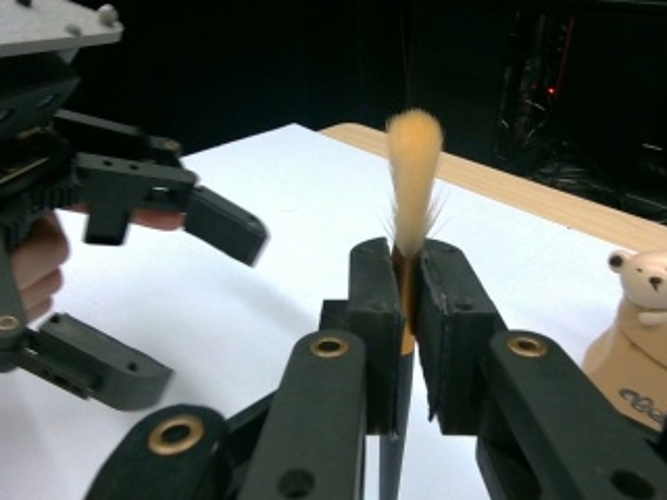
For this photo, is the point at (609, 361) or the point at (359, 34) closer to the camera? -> The point at (609, 361)
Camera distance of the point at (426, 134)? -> Around 8.9 cm
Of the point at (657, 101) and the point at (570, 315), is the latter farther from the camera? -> No
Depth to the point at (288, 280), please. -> Around 34.8 cm
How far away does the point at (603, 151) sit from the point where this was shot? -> Around 177.7 cm
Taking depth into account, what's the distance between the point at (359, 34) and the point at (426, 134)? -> Around 152.2 cm
